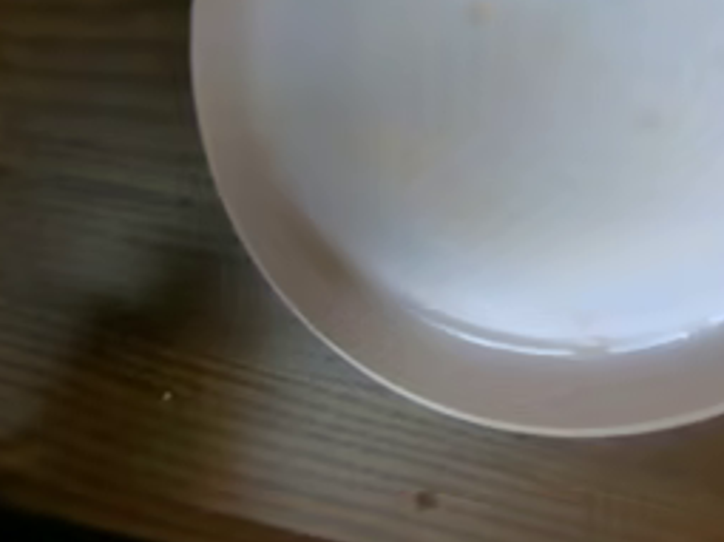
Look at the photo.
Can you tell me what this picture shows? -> A blurry close-up, cut off at the top and right, shows a pale round plate with faint smudges on a brown wood-grain surface.
how far is it the smeared white plate seen at (597,103) to the point at (282,387)
Use millimeters. Return JSON. -> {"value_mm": 121}
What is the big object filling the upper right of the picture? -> A white plate
Give me the depth of the smeared white plate seen at (597,103). Use millimeters. Return JSON. -> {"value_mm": 216}
what is distance of the point at (560,449) to the camera
Use millimeters. Return JSON. -> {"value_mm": 277}
